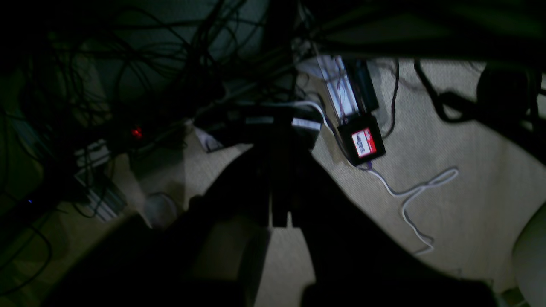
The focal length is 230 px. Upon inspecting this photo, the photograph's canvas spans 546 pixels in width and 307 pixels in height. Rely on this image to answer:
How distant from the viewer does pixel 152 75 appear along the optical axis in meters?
0.632

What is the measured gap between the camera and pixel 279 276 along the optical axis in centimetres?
94.7

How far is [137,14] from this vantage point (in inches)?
22.80

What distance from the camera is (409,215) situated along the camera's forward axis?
0.837 meters

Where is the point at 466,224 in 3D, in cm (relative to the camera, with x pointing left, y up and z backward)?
(-70.4, -25.6, -85.4)

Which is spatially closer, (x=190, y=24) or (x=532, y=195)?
(x=190, y=24)

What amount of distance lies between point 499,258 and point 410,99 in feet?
2.717

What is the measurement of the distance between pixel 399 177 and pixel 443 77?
326mm

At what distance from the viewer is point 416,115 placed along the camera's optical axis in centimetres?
69.2

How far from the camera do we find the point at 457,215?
836 millimetres

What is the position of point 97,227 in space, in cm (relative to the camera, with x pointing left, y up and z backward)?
(62.2, -24.9, -79.3)

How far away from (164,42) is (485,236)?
1282 millimetres

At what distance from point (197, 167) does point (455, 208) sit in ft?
2.989

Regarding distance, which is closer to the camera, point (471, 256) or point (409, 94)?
point (409, 94)

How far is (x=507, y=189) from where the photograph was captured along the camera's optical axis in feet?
2.624

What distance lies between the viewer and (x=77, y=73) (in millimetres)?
633

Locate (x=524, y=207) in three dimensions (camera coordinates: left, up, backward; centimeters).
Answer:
(-91.2, -19.0, -83.6)

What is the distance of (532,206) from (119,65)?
1450 mm

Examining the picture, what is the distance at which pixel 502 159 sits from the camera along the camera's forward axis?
2.461ft

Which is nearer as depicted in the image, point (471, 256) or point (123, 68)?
point (123, 68)

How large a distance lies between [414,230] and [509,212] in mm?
351
